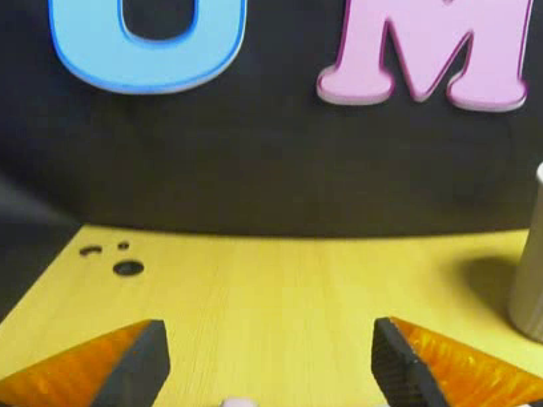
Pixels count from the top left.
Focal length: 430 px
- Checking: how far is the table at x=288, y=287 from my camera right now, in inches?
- About 28.1 inches
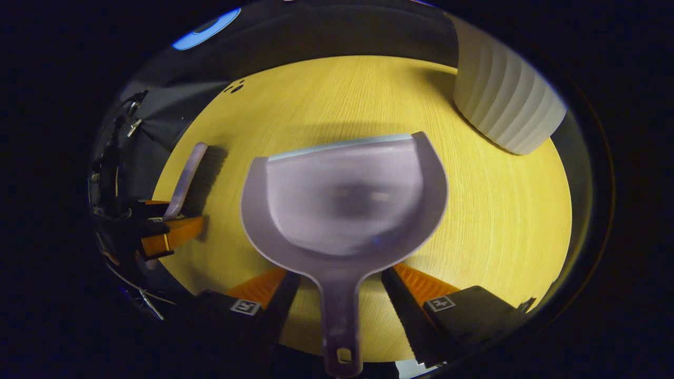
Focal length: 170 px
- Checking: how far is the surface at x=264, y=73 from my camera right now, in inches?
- About 11.8 inches
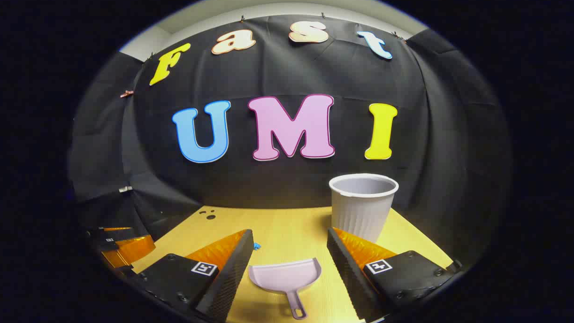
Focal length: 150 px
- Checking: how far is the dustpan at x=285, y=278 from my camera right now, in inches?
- About 11.7 inches
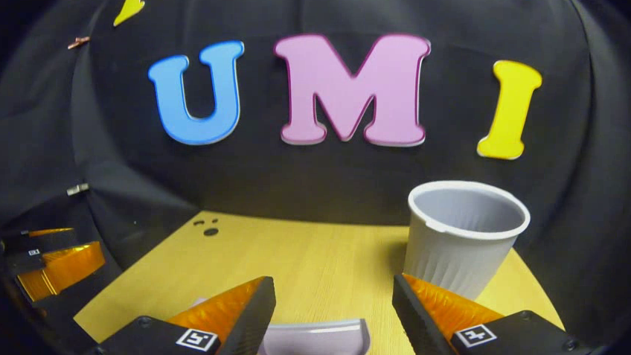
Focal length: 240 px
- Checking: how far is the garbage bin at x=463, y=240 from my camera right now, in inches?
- About 9.8 inches
